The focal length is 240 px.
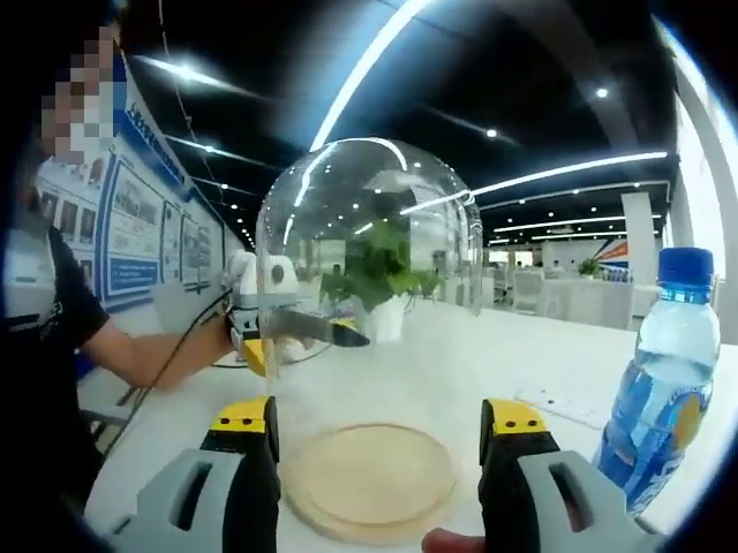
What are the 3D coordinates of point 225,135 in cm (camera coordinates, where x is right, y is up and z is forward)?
(-208.1, 201.7, 239.1)

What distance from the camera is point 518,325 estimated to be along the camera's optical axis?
72.6cm

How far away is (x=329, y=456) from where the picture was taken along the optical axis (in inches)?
7.52

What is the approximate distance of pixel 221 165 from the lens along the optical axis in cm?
307.7

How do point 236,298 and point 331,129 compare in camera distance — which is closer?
point 236,298

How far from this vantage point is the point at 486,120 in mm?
2240

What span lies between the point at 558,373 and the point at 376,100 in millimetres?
2885

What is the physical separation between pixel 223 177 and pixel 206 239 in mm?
1241

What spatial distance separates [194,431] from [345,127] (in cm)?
331.9

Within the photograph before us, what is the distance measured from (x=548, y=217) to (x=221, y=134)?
602.3 centimetres

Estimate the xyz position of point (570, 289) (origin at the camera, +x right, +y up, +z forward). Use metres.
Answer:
(0.808, -0.026, 0.803)

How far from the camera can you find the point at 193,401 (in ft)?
0.89

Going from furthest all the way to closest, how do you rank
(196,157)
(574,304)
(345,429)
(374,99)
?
(196,157), (374,99), (574,304), (345,429)

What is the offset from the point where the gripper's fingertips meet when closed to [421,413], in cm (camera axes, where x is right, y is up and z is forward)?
(4.6, -11.7, 16.3)

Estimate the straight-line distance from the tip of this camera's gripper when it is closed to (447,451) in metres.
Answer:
0.14

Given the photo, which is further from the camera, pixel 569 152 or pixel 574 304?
pixel 569 152

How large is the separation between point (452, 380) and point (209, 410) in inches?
15.73

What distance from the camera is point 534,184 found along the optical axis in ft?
11.01

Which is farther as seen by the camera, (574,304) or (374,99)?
(374,99)

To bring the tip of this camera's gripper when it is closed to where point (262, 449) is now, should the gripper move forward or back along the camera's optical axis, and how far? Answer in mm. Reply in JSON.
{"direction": "back", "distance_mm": 66}

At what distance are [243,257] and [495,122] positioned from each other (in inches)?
124.55

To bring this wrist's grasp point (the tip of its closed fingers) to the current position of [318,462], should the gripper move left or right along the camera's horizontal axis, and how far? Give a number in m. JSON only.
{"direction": "left", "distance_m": 0.068}

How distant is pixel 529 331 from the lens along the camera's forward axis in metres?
0.65

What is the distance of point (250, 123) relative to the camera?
2289 millimetres

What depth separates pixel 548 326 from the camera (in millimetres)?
674

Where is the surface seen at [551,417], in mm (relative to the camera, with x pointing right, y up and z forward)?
(229, -178, 228)

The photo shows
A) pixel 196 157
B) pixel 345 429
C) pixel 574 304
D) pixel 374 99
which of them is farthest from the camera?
pixel 196 157
